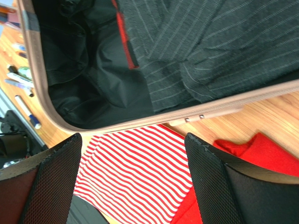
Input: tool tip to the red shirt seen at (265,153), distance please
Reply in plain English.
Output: I estimate 20.9 centimetres.
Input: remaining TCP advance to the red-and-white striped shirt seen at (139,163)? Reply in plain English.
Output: Around 7.1 centimetres forward.
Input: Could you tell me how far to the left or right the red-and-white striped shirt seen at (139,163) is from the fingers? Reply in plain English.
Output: About 0.8 centimetres right.
